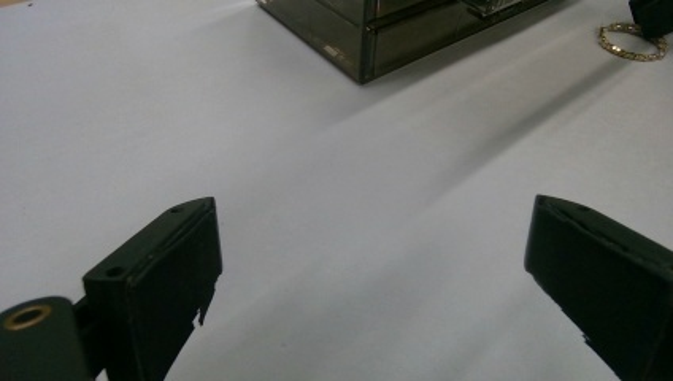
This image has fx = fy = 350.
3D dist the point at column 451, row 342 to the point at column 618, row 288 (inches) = 2.8
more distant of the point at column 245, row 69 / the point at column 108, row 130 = point at column 245, row 69
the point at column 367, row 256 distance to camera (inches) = 5.6
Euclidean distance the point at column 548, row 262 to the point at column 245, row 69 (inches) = 8.0
